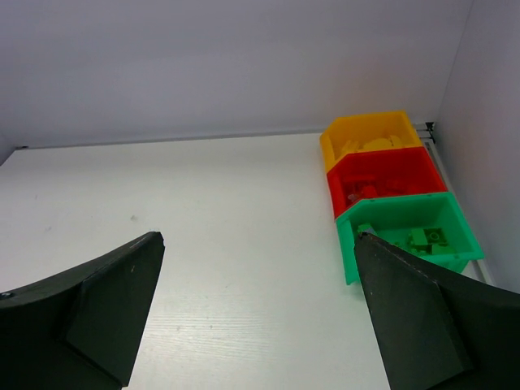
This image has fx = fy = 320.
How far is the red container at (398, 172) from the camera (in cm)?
54.6
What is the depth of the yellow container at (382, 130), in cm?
61.9
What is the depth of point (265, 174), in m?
0.704
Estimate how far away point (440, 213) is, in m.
0.508
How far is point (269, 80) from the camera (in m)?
0.726
